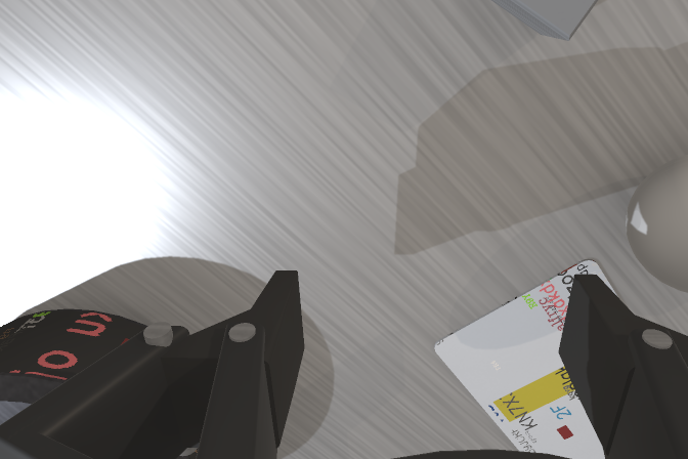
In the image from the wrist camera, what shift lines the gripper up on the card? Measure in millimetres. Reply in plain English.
Needs 33 millimetres to the right and 40 millimetres down to point at the card.

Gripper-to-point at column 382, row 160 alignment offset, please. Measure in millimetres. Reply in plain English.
Roughly 12 millimetres to the left and 28 millimetres up.

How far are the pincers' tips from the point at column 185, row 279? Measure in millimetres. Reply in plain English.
The point at column 185, row 279 is 74 millimetres away.

